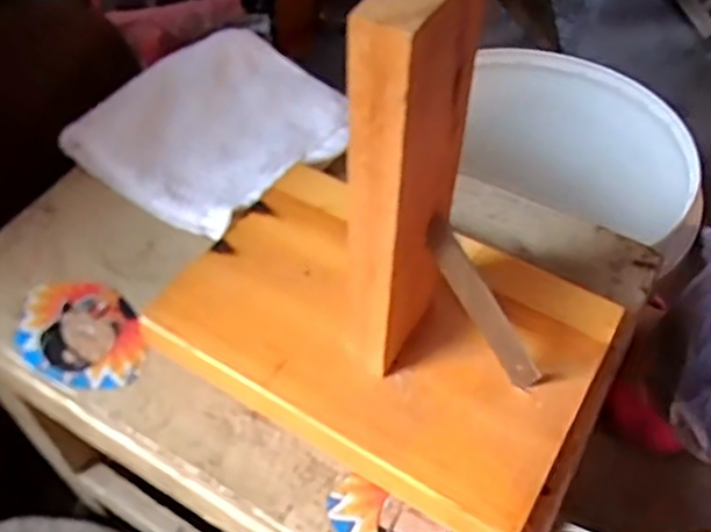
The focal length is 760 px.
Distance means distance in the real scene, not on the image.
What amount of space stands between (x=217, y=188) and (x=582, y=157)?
0.474 metres

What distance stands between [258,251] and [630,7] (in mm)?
1287

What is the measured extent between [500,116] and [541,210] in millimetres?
360

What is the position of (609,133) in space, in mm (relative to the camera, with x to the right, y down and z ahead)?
(255, -134, 756)

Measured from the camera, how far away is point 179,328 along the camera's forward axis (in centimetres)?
38.4

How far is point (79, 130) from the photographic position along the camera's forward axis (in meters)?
0.485

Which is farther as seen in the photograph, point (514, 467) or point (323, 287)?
point (323, 287)

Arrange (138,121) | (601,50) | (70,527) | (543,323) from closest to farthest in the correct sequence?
(543,323) → (138,121) → (70,527) → (601,50)

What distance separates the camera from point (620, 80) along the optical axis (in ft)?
2.311

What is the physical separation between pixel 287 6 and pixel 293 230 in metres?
0.972

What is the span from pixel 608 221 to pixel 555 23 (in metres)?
0.606

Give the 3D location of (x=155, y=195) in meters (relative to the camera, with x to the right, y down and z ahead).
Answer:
(-0.120, -0.042, 0.452)

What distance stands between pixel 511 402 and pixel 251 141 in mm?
240

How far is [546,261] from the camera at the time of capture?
0.443 metres

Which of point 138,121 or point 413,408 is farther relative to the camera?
point 138,121

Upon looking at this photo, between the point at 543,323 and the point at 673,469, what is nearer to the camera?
the point at 543,323

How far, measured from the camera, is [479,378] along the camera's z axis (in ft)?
1.192

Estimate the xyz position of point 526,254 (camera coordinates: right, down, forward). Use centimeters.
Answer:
(10.2, -0.7, 44.9)

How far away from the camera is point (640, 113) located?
2.344ft

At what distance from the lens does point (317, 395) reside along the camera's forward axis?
356 mm

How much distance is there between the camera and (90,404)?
389 millimetres

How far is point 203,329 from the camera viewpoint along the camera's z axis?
384 millimetres

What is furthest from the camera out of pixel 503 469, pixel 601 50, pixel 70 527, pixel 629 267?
pixel 601 50
